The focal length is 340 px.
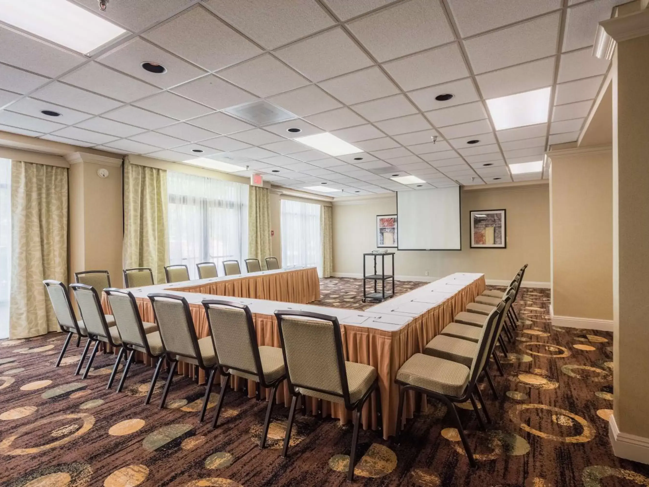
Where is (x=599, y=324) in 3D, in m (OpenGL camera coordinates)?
(3.93, -1.16, -4.81)

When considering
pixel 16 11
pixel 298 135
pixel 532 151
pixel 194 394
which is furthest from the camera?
pixel 532 151

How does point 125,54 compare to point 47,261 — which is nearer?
point 125,54

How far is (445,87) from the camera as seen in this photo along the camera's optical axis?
309 centimetres

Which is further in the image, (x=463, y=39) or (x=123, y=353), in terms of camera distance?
(x=123, y=353)

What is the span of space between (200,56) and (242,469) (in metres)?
2.81

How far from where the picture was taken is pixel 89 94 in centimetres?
316

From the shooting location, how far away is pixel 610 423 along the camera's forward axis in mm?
2233

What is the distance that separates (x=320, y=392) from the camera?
6.61ft

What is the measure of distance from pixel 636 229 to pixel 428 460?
1.87 metres

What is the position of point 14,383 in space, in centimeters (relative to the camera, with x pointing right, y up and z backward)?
(-302, -136, -326)

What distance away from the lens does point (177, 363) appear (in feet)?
9.28

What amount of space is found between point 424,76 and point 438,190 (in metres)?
7.04

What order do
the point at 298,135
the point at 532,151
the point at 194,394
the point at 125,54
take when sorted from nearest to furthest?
the point at 125,54 < the point at 194,394 < the point at 298,135 < the point at 532,151

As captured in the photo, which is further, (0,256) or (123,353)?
(0,256)

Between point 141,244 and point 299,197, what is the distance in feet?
16.9

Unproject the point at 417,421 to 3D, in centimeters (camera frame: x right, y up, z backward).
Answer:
(68, -131, -246)

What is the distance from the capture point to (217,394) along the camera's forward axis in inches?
117

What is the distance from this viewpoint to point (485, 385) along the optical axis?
10.1ft

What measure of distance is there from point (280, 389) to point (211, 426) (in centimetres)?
56

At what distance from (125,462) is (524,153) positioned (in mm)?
6441

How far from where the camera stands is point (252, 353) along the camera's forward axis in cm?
219

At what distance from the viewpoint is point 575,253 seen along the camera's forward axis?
4.88m
